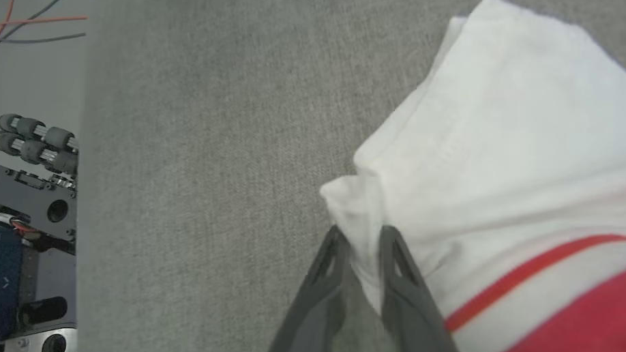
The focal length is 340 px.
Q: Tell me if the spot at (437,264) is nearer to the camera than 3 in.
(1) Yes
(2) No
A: 2
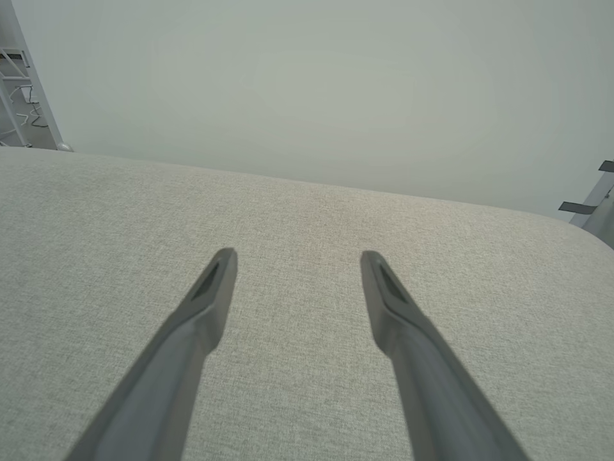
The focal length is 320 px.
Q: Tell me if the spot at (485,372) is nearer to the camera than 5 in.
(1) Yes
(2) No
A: 2
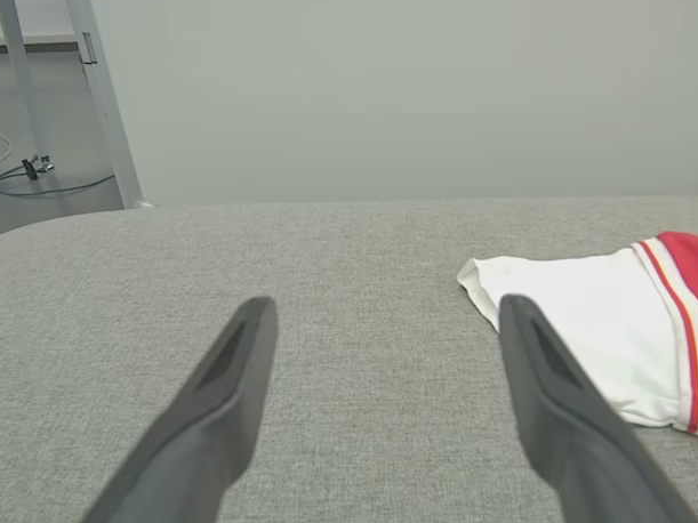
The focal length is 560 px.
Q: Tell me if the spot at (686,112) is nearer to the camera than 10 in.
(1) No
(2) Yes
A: 1
